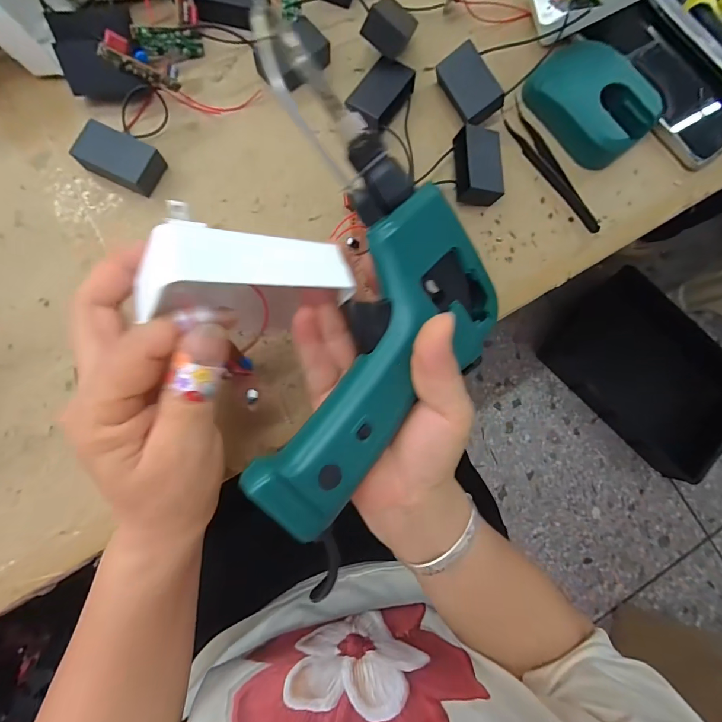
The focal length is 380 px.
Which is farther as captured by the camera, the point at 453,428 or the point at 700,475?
the point at 700,475

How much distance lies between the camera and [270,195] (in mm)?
269

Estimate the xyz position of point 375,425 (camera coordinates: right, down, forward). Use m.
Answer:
(0.007, 0.031, 0.181)

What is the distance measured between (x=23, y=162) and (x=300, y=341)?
0.812 ft

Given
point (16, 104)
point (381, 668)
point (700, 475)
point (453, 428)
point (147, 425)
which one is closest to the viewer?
point (147, 425)

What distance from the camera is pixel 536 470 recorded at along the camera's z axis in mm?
1042

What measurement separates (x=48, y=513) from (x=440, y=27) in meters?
0.443

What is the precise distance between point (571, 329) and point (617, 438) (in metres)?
0.334

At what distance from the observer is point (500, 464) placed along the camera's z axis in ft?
3.408

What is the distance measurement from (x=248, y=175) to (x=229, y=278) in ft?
0.513

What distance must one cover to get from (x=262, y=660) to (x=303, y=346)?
0.214 metres

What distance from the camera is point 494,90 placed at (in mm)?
266

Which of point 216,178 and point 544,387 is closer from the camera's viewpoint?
point 216,178

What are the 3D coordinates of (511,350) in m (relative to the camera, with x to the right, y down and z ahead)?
(0.431, -0.030, 1.086)

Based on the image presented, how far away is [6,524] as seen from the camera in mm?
227

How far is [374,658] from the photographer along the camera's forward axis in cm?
23.3

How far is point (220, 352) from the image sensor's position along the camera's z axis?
157 mm

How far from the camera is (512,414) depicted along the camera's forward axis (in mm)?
1060

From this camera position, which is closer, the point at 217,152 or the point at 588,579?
the point at 217,152

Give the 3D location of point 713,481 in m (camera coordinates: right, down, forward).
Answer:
(1.010, 0.346, 1.086)

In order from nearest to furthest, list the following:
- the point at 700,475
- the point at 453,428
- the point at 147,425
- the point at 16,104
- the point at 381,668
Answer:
the point at 147,425 → the point at 453,428 → the point at 381,668 → the point at 16,104 → the point at 700,475

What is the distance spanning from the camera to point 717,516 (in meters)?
1.068

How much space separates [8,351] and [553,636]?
399mm
